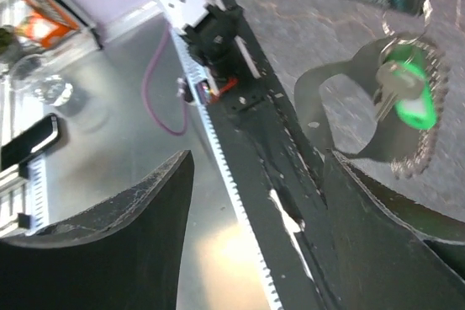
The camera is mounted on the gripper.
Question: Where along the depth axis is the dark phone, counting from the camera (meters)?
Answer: 0.745 m.

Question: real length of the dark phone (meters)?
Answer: 0.148 m.

